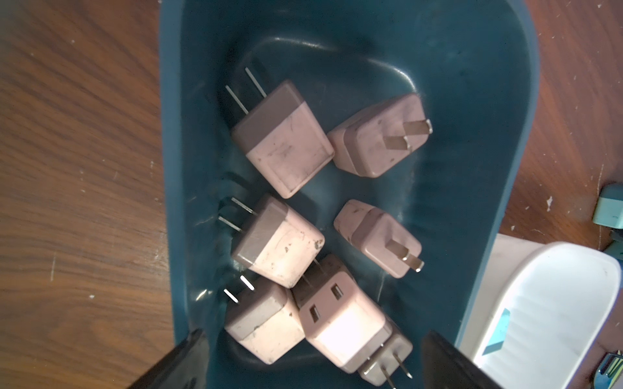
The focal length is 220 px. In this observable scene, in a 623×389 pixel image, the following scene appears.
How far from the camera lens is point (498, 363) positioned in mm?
248

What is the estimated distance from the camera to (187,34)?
66 mm

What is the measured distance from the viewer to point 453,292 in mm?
142

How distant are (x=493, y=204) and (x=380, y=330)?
0.094m

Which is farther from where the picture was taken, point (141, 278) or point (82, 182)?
point (141, 278)

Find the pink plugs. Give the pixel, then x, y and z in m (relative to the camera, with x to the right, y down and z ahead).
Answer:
(283, 141), at (-0.014, -0.028, 0.112)

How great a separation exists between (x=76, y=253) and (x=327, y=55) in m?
0.181

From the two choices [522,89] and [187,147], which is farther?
[522,89]

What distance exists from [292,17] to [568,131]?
0.990ft

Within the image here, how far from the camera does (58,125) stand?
108 millimetres

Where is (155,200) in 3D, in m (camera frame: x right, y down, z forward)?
(-0.092, 0.000, 0.129)

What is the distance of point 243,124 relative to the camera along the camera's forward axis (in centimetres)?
10.6

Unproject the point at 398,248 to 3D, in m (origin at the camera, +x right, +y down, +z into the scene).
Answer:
(0.048, 0.025, 0.120)

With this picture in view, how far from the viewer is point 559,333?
0.707ft

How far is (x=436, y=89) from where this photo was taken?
0.470 ft

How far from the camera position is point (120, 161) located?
11.9 cm

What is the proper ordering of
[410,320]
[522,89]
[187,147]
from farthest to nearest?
[410,320]
[522,89]
[187,147]

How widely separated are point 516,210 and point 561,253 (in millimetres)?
84
